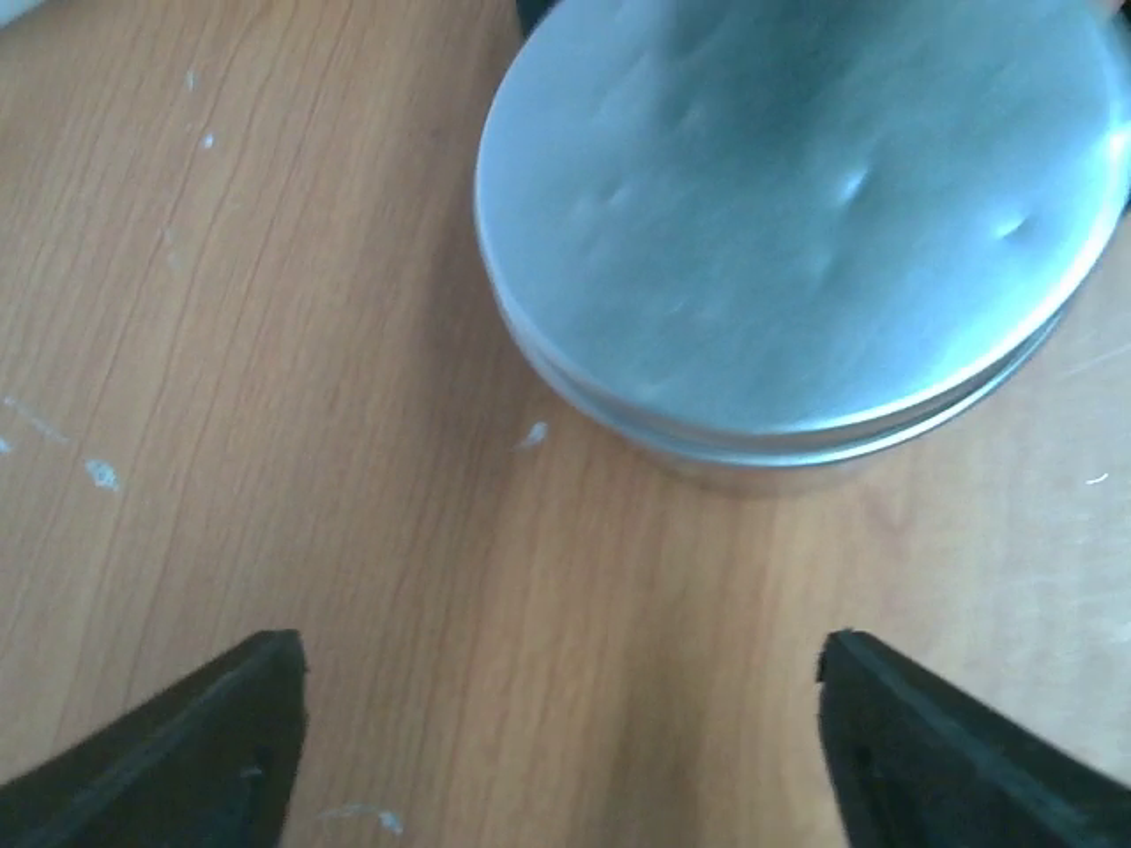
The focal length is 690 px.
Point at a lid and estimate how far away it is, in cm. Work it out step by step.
Position in the image: (796, 228)
Endpoints: (478, 234), (1114, 234)
Span in pixels = 1114 - 478 = 636 px
Physical span ≈ 7.7 cm
Depth = focal length × physical span / span in pixels = 690 × 7.7 / 636 = 8.4 cm
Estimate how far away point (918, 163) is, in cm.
8.4
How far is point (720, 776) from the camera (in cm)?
13.6
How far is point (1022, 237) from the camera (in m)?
0.080
